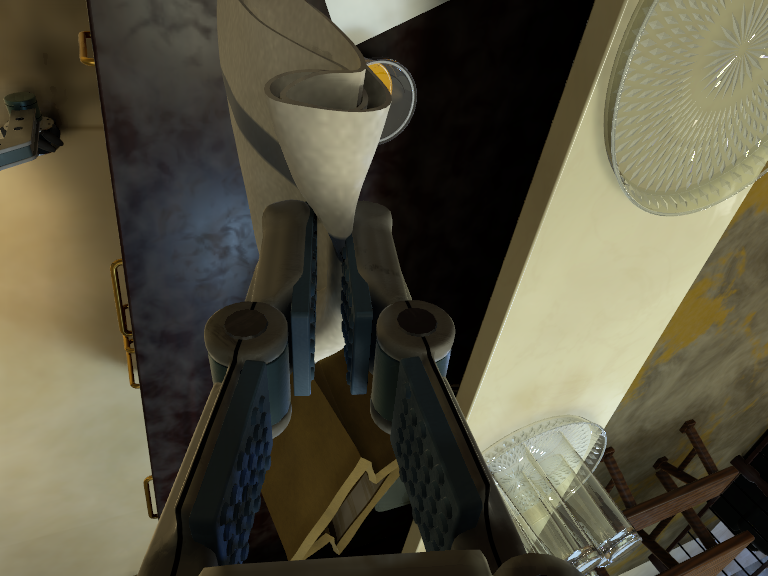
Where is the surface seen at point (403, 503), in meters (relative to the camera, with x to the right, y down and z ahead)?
(0.044, 0.485, 1.235)

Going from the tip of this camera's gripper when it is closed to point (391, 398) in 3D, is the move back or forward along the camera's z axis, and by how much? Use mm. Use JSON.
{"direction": "back", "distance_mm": 28}

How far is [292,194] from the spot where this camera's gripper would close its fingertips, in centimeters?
4.4

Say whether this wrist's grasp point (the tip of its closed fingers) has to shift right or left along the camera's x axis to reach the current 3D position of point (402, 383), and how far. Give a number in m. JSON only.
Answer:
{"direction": "right", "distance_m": 0.017}

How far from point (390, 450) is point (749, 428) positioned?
5706mm

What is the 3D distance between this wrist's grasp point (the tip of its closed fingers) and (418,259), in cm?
74.9

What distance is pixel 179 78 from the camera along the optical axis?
1.888 feet

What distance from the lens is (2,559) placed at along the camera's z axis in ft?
6.774

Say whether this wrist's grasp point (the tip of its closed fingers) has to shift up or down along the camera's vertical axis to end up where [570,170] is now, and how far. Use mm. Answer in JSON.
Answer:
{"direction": "up", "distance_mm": 98}

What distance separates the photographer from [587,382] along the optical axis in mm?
738

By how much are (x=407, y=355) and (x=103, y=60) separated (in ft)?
1.870

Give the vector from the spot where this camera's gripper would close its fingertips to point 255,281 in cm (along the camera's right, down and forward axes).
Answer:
(-1.3, 0.2, -2.2)

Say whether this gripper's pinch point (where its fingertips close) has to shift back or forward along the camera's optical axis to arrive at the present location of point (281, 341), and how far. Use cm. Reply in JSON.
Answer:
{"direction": "back", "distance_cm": 3.7}

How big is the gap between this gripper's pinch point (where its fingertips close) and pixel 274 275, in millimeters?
24

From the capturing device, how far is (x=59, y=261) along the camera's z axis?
57.82 inches

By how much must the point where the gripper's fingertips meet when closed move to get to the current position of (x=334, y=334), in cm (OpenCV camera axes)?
(0.1, 1.6, 1.0)

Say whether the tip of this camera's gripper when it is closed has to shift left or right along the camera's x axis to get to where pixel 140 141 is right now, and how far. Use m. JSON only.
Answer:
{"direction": "left", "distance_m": 0.251}

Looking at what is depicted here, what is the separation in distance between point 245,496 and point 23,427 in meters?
2.043

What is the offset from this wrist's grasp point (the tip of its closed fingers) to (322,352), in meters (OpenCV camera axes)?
(-0.003, 0.021, 0.014)

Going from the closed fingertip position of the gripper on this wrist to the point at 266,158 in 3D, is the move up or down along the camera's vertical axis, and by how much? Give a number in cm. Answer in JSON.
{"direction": "up", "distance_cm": 3.7}
